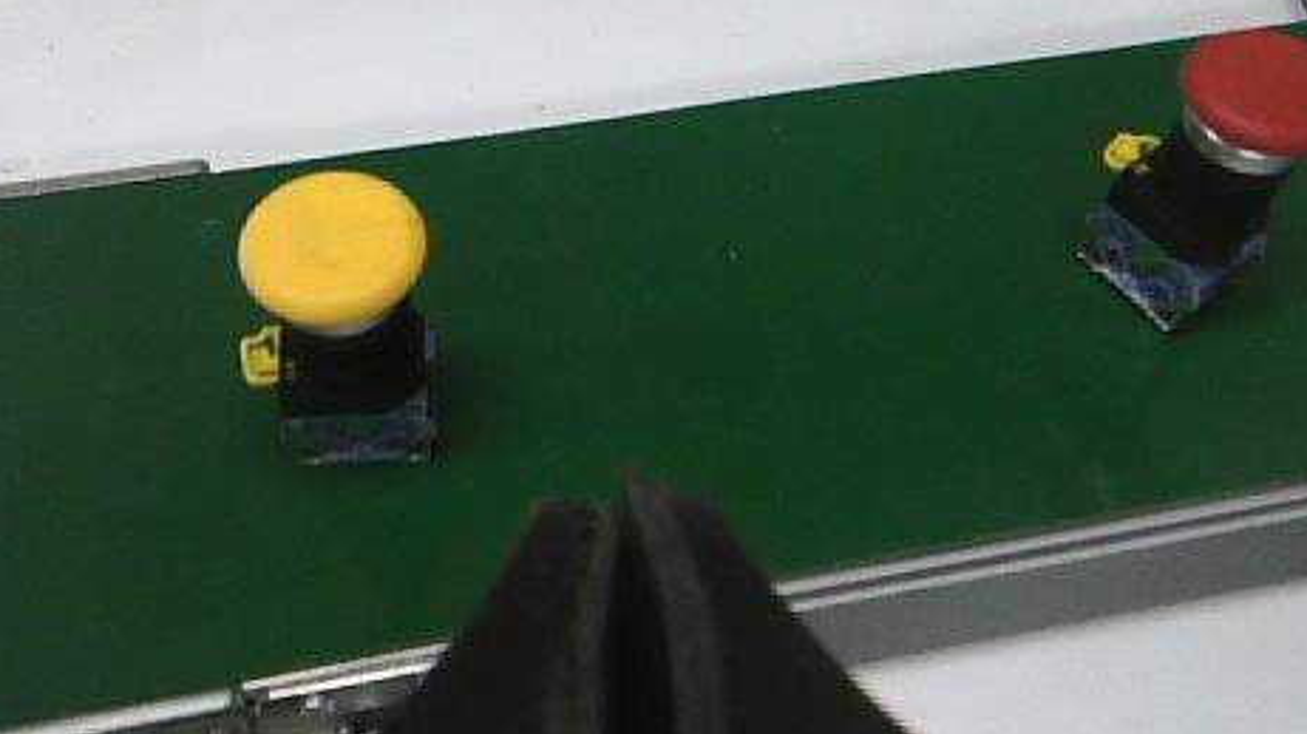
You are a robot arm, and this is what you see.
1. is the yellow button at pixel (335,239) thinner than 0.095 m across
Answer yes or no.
yes
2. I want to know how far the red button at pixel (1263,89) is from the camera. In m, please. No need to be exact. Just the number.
0.32
